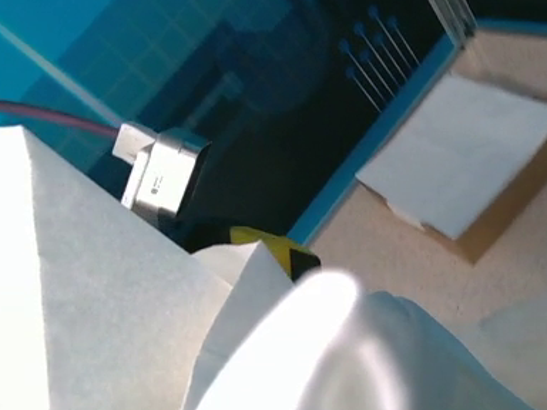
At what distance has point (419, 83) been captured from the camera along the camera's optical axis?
0.93 metres

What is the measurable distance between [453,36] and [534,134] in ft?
1.27

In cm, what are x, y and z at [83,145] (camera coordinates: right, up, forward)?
(-22.7, 7.1, 70.8)

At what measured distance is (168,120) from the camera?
0.75 metres

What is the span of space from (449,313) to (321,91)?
40.0 cm

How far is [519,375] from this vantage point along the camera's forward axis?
30.2 cm

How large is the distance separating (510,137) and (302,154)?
0.34m

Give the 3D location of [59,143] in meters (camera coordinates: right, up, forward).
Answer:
(-0.250, 0.073, 0.694)

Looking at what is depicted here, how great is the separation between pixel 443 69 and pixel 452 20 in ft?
0.28

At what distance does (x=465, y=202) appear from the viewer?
61.8 centimetres

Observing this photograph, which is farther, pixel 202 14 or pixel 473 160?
pixel 202 14

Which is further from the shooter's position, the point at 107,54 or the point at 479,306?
the point at 107,54

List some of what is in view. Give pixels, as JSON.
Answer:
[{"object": "napkin", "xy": [103, 348]}]

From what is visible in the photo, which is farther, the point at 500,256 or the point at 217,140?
the point at 217,140

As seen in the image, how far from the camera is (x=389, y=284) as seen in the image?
27.55 inches

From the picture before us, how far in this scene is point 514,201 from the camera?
619 millimetres

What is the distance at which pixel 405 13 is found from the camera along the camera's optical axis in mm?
889

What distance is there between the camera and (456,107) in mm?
716
